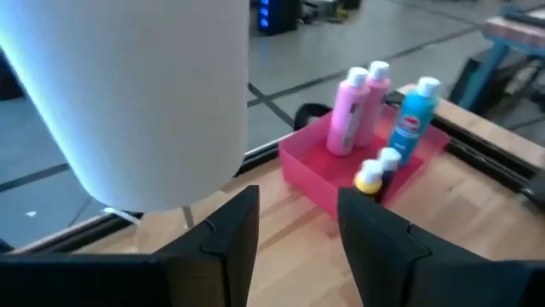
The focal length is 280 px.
(1) What depth would a depth sensor at the camera report for the spot at x=417, y=218? Tell me briefly.
Solution: The scene depth at the spot at x=417, y=218 is 430 mm.
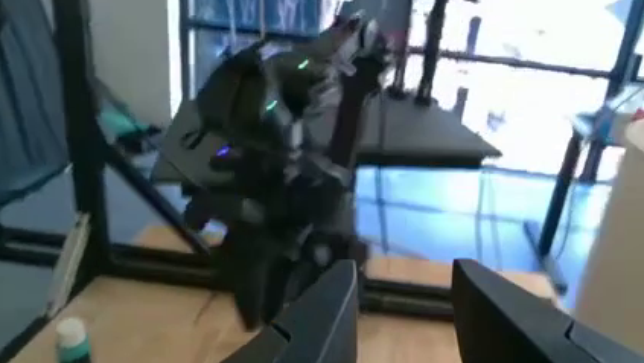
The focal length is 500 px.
(2) What depth would a depth sensor at the camera report for the spot at x=640, y=314? Tell me briefly.
Solution: The scene depth at the spot at x=640, y=314 is 268 mm.
